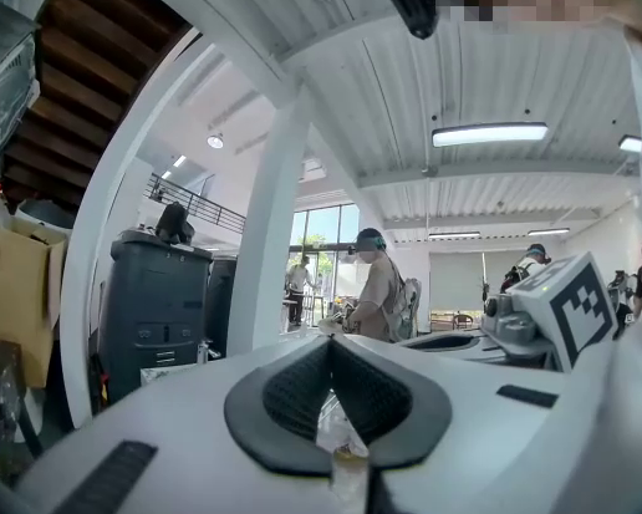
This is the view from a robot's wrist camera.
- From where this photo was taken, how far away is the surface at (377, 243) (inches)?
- Estimated at 47.3 inches.
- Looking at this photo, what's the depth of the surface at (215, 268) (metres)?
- The depth is 1.388 metres.
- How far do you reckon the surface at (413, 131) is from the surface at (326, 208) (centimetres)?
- Straight line: 486.0 centimetres.
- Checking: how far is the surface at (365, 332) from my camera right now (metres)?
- Roughly 1.073 metres from the viewpoint.
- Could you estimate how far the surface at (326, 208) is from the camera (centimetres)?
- It's 642.3 centimetres away.
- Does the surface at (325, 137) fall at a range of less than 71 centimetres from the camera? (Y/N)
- N.
